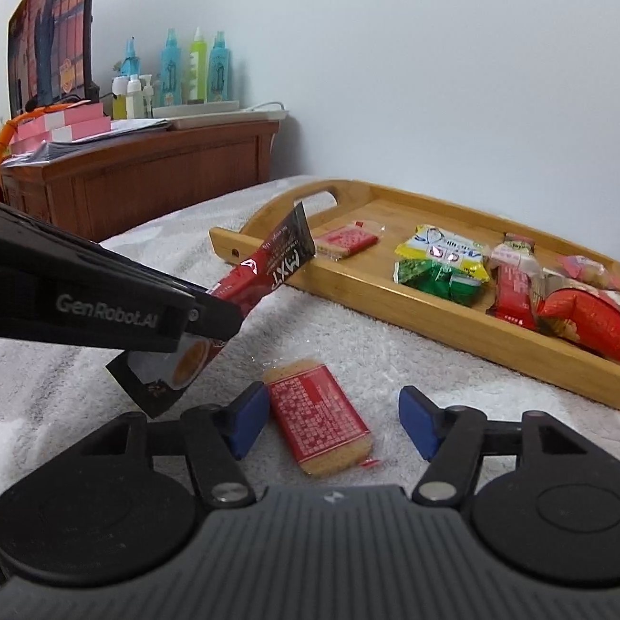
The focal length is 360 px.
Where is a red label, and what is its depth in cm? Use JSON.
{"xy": [316, 418], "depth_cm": 13.5}
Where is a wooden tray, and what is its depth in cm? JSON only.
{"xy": [358, 283], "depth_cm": 22.0}
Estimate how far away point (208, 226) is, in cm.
37.1
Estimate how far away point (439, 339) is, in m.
0.209
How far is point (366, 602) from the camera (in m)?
0.033
